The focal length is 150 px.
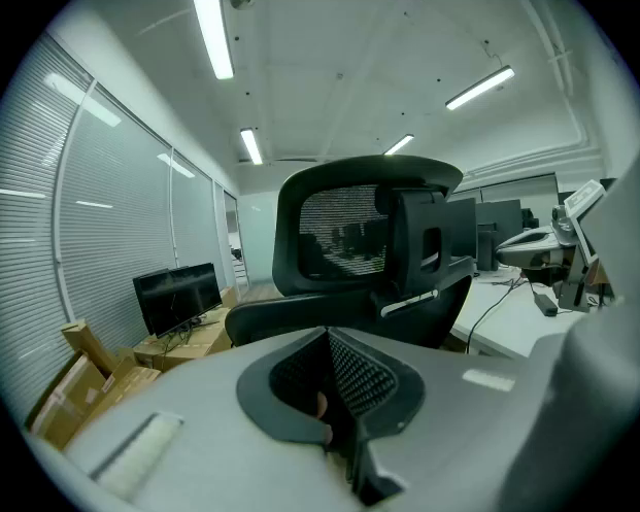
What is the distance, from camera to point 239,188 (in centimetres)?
336.7

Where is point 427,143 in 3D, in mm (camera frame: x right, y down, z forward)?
(2526, -2672, 2748)

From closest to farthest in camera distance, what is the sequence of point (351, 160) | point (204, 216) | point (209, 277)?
point (351, 160), point (209, 277), point (204, 216)

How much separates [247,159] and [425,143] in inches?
173.09

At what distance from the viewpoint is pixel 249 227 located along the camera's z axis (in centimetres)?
350.5

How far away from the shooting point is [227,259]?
2.612 metres

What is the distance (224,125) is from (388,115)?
121.83 inches

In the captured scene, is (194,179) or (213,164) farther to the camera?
(213,164)

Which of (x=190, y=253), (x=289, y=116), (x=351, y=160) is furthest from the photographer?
(x=289, y=116)

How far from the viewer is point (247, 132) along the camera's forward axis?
5.600ft

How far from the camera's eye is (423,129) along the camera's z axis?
2.356 m

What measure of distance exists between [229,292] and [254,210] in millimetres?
2125

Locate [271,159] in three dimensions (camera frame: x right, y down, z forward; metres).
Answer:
(-1.255, -2.495, 3.536)

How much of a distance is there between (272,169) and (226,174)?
4.253 ft

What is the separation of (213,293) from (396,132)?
4268 millimetres

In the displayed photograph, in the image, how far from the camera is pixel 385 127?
100.89 inches

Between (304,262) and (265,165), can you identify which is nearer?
(304,262)

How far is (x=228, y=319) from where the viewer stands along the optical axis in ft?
0.638

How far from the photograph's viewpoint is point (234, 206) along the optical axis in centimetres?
332.7

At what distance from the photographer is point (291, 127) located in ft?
8.425

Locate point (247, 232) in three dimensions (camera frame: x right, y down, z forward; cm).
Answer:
(-171.9, -56.4, 350.0)

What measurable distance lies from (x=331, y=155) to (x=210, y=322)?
14.604 feet
